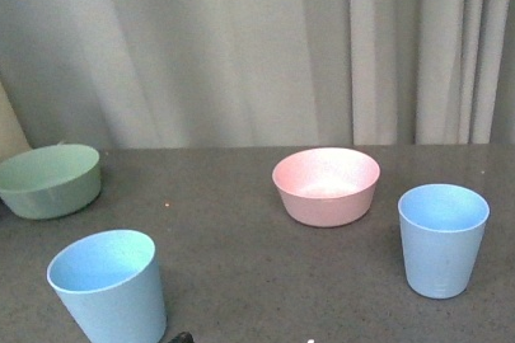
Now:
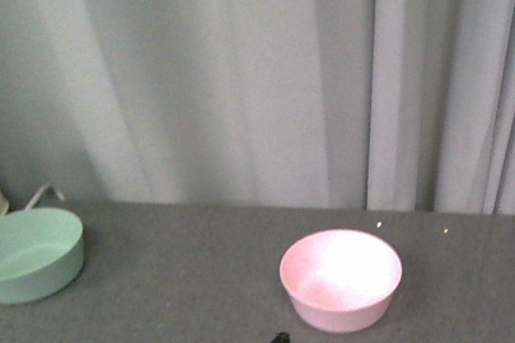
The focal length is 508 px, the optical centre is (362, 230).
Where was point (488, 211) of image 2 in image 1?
[464, 140]
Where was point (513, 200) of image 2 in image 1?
[485, 127]
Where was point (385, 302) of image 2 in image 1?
[368, 197]
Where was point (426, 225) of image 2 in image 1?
[407, 153]
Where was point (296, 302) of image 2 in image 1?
[287, 199]
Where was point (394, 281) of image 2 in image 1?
[373, 178]
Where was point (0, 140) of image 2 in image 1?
[24, 94]
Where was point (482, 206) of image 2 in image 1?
[458, 136]
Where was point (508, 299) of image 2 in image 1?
hidden
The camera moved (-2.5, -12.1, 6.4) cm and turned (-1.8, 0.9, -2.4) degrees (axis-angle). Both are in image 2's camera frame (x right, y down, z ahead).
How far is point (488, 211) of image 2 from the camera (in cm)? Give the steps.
Same point in image 1: (464, 140)
Lens distortion: small
Corrected for the turn = (464, 140) rotated by (1.8, -0.9, 2.4) degrees = (460, 128)
Shift in y = 128 - 211 = -83 px
Pixels from centre = 128 - 230 = -102 px
Depth = (focal length × move down - pixels from centre × move ahead) / shift = (508 × (-12.1) - (-102) × 6.4) / (-83) = (-6146.8 - (-652.8)) / (-83) = -5494 / (-83) = 66.2 cm
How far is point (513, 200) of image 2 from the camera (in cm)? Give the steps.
Same point in image 1: (485, 127)
Lens distortion: small
Corrected for the turn = (485, 127) rotated by (1.8, -0.9, 2.4) degrees = (482, 116)
Shift in y = 116 - 200 = -84 px
Pixels from centre = 116 - 230 = -114 px
Depth = (focal length × move down - pixels from centre × move ahead) / shift = (508 × (-12.1) - (-114) × 6.4) / (-84) = (-6146.8 - (-729.6)) / (-84) = -5417.2 / (-84) = 64.5 cm
